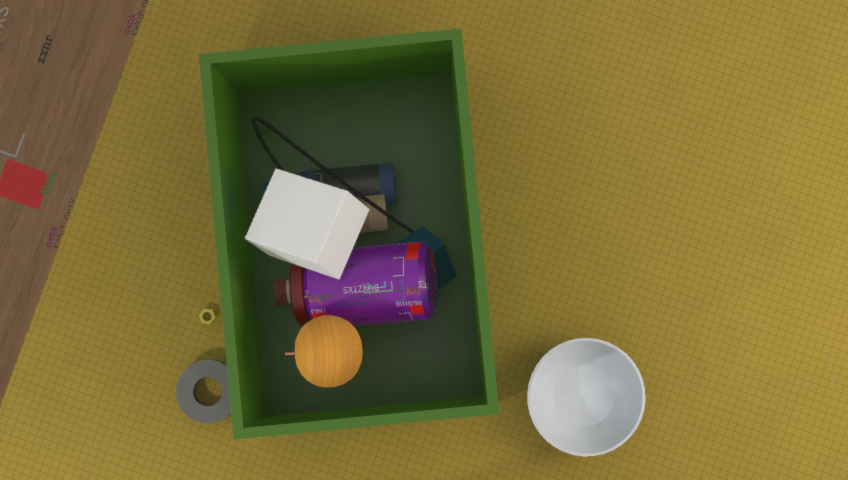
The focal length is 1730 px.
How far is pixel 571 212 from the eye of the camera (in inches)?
75.40

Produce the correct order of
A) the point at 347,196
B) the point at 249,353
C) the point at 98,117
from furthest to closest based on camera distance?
the point at 98,117, the point at 249,353, the point at 347,196

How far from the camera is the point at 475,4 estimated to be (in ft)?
6.327

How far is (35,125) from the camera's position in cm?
271.2

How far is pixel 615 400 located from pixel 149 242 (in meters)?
0.542

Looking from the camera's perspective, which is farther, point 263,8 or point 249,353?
point 263,8

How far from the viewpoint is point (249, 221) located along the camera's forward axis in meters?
1.917

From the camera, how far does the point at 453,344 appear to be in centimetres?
190.7

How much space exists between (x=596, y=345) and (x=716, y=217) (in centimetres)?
19.8

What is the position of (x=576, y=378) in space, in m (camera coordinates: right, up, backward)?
(0.167, -0.152, -1.902)

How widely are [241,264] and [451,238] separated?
24.6 cm

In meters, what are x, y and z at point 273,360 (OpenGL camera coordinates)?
(-0.166, -0.133, -1.909)

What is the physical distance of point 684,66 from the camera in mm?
1921

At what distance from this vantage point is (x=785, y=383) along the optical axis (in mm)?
1902

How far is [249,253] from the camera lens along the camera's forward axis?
1892mm

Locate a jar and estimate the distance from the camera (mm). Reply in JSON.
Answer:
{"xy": [370, 286], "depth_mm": 1720}

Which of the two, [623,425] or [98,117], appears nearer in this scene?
[623,425]

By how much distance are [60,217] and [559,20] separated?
107.9 cm
